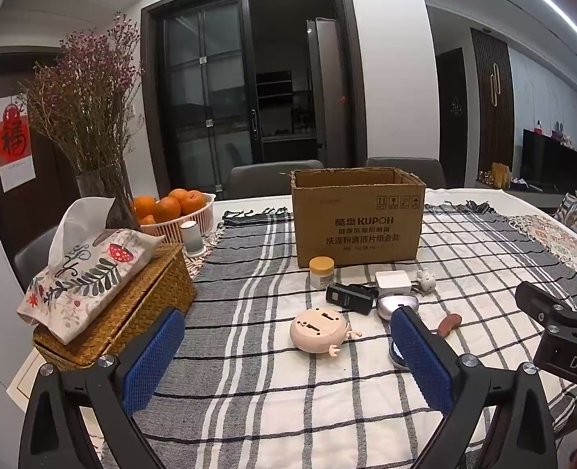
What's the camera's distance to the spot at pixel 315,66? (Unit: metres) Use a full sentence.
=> In this image, the depth of the spot at pixel 315,66 is roughly 1.5 metres.
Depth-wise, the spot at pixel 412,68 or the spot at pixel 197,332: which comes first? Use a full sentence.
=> Comparing the spot at pixel 412,68 and the spot at pixel 197,332, the smaller distance from the camera belongs to the spot at pixel 197,332.
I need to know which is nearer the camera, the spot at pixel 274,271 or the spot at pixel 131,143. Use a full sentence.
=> Checking the spot at pixel 274,271 against the spot at pixel 131,143, the one with less depth is the spot at pixel 274,271.
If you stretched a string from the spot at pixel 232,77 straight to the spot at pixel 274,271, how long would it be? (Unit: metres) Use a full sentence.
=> Taking depth into account, the spot at pixel 232,77 and the spot at pixel 274,271 are 1.6 metres apart.
